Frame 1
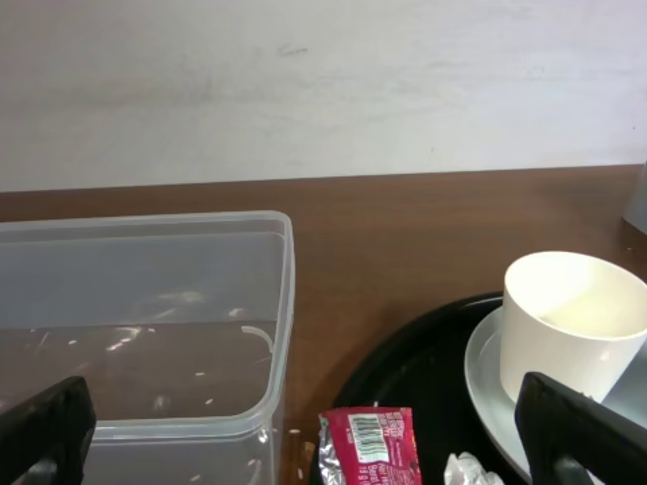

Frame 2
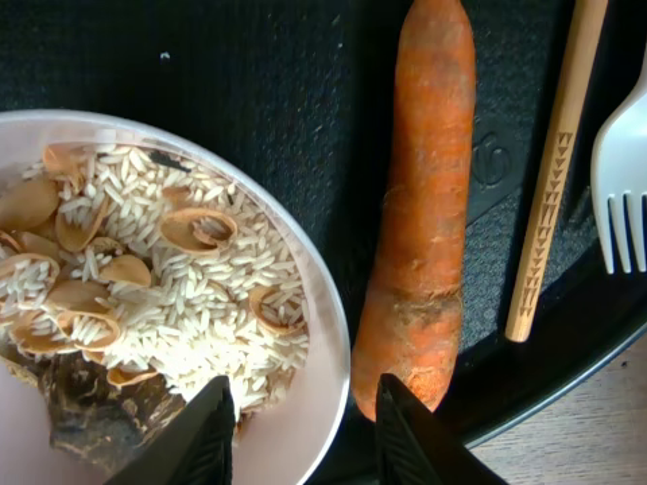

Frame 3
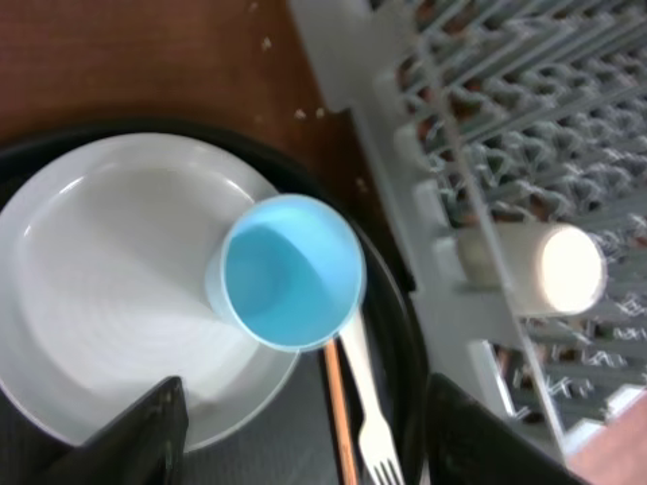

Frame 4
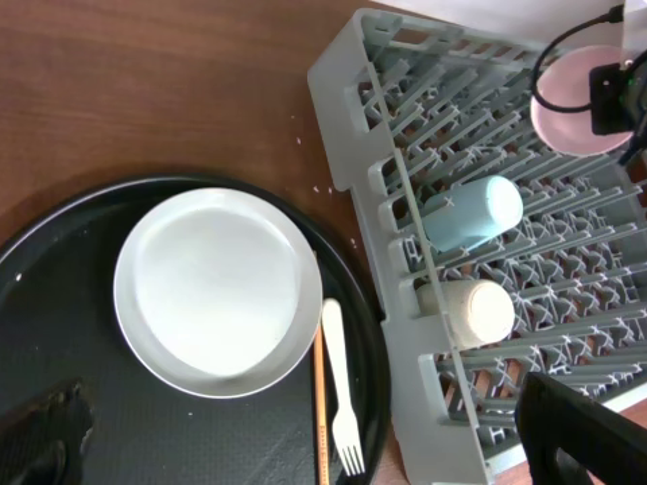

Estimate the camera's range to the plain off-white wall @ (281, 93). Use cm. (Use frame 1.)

The plain off-white wall @ (281, 93) lies at roughly 56.9 cm from the camera.

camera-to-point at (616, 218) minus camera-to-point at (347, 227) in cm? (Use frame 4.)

Along the optical axis, the point at (616, 218) lies beyond the point at (347, 227) by 19.9 cm.

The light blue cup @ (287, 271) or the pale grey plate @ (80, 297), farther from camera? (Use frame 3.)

From the camera's viewpoint, the farther of the light blue cup @ (287, 271) and the pale grey plate @ (80, 297) is the light blue cup.

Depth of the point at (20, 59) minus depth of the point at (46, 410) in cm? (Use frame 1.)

The depth of the point at (20, 59) exceeds that of the point at (46, 410) by 46.7 cm.

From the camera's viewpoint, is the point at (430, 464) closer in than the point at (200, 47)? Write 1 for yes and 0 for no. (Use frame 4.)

1

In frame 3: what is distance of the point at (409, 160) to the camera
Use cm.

The estimated depth of the point at (409, 160) from the camera is 29.6 cm.

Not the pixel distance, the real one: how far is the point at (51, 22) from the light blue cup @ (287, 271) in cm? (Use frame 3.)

The Euclidean distance from the point at (51, 22) to the light blue cup @ (287, 271) measures 22.1 cm.

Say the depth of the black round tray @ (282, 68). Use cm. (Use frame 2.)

The distance from the camera to the black round tray @ (282, 68) is 12.5 cm.

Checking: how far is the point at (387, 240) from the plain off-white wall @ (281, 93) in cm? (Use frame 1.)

The estimated distance from the plain off-white wall @ (281, 93) to the point at (387, 240) is 24.6 cm.

